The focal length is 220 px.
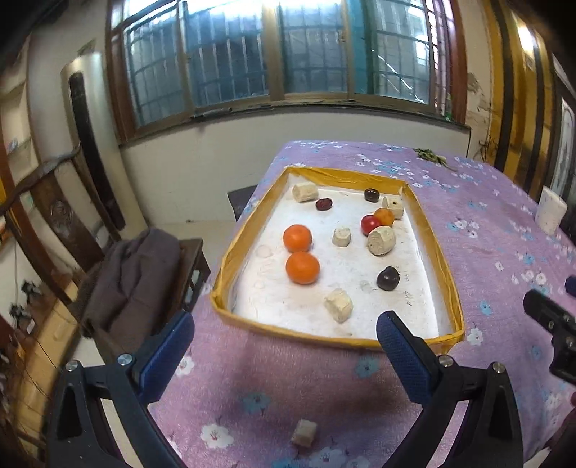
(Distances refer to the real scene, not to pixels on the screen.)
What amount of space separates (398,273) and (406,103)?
1493 mm

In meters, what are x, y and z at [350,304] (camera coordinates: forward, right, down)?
(0.182, 0.057, 0.049)

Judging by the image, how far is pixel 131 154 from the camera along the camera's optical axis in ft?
4.579

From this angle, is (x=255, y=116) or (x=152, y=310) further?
(x=255, y=116)

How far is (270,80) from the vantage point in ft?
3.775

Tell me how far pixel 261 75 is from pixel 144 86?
103.6 centimetres

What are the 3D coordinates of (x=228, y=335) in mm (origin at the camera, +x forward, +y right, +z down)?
(193, -52, 83)

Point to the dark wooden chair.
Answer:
(43,191)

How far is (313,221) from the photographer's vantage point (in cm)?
32.4

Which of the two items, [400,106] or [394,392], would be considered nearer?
[394,392]

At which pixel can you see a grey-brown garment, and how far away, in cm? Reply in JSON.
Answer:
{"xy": [133, 277], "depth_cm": 53.7}

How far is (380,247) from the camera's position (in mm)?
251

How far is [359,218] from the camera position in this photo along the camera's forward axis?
32.7 centimetres

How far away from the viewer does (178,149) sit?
4.525ft

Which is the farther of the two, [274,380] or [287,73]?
[287,73]

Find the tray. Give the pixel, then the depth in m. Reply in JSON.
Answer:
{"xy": [230, 259], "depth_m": 0.219}

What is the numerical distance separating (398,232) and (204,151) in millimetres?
1464

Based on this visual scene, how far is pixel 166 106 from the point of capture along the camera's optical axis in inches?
53.24

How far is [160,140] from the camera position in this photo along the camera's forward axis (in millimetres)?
1329

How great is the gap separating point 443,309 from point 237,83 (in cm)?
173.4
